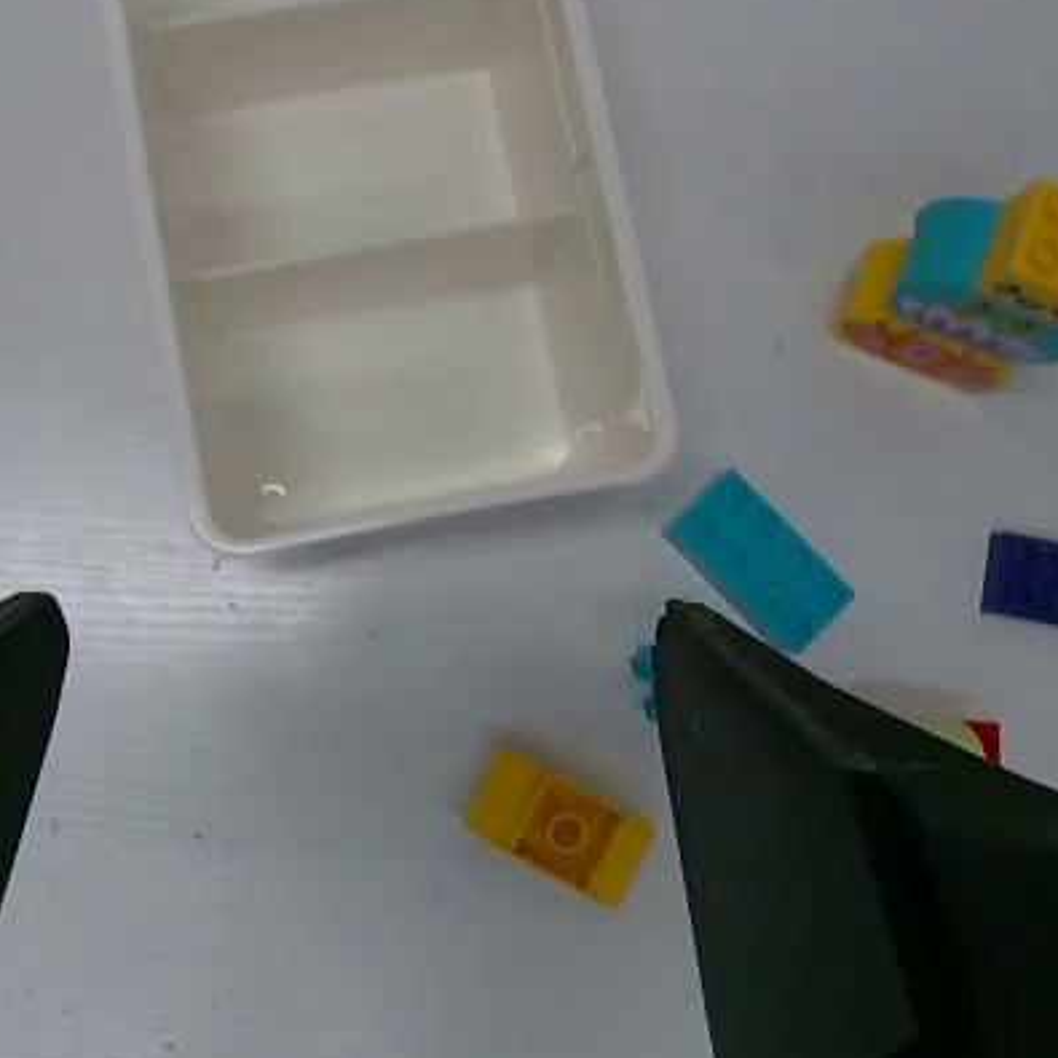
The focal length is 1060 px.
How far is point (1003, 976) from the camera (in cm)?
6.0
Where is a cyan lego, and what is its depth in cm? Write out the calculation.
Location: (743, 547)
Edge pixels: (696, 498), (822, 629)
Apparent size = √((822 − 696)² + (629 − 498)²) = 182 px
Real size ≈ 6.4 cm
Depth = focal length × real size / apparent size = 1060 × 6.4 / 182 = 37.3 cm
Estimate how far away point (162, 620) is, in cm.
38.6
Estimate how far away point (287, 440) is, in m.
0.39
